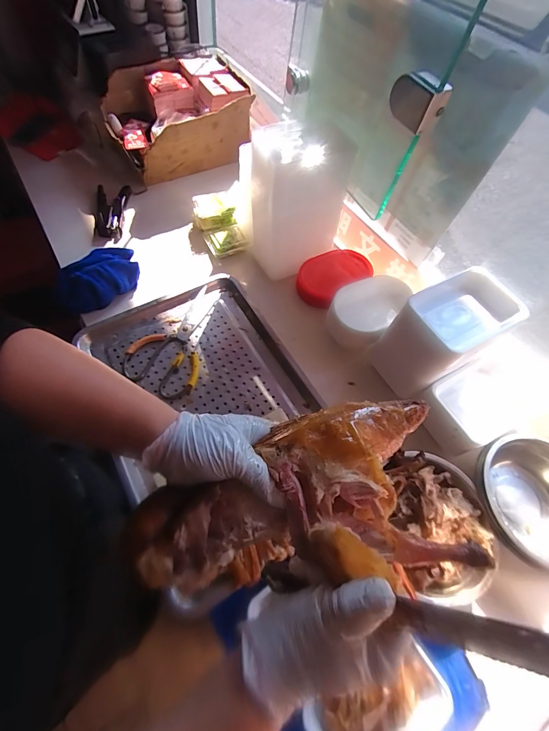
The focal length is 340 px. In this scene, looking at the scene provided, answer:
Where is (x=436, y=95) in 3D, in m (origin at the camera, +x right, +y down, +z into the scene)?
(0.221, -0.371, 0.440)

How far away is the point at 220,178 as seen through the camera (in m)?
1.193

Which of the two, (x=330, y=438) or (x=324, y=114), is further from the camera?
(x=324, y=114)

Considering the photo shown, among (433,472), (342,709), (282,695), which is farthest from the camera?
(433,472)

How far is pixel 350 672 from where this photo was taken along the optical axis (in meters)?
0.244

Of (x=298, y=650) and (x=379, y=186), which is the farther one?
(x=379, y=186)

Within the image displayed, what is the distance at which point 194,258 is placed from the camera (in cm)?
80.1

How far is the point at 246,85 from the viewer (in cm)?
75.4

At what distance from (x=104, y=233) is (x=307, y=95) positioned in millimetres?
520

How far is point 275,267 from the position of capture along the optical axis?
0.771 metres

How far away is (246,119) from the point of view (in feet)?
2.883

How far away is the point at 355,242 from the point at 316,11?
464mm

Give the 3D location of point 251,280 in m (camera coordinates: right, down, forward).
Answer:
(-0.055, -0.202, 0.774)

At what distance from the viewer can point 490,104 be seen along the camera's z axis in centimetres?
44.3

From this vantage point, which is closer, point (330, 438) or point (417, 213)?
point (330, 438)

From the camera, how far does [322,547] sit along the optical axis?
26.2 centimetres

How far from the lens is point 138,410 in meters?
0.302

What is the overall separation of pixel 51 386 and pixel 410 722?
578 millimetres

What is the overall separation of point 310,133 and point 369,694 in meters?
0.849

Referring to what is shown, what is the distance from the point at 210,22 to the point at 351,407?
1.297 m

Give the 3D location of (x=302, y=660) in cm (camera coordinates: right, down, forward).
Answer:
(1.8, 19.8, 24.9)

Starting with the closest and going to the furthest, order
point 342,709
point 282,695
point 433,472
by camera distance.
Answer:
point 282,695
point 342,709
point 433,472

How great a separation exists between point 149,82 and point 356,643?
1.154 m
